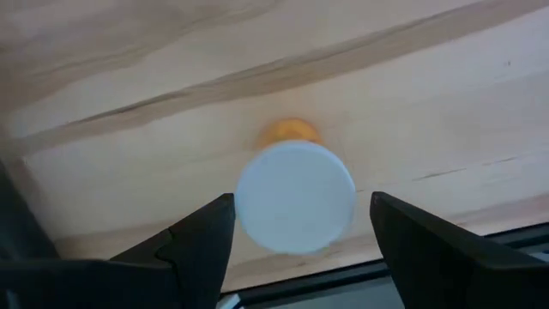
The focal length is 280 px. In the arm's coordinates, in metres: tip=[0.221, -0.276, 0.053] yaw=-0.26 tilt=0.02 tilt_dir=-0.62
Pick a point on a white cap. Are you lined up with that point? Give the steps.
White cap: at (294, 196)
Spot straight below the gripper: (302, 205)
Offset right in the picture ≈ -0.004 m
Offset up in the picture ≈ 0.009 m
Picture right, in the arm's axes = (cos(yaw), sin(yaw)) = (cos(-0.26), sin(-0.26)) = (0.966, -0.257)
Picture up, in the arm's axes = (-sin(yaw), cos(yaw)) = (0.257, 0.966)
Move = offset right * picture right + offset up * picture up = -0.004 * (0.966, -0.257) + 0.009 * (0.257, 0.966) = (-0.002, 0.010) m
New position = tip + move = (0.221, -0.276) + (-0.002, 0.010) = (0.219, -0.266) m
Distance to move = sqrt((-0.002)^2 + 0.010^2) = 0.010 m
Lined up (within 0.02 m)? 0.010 < 0.02, so yes
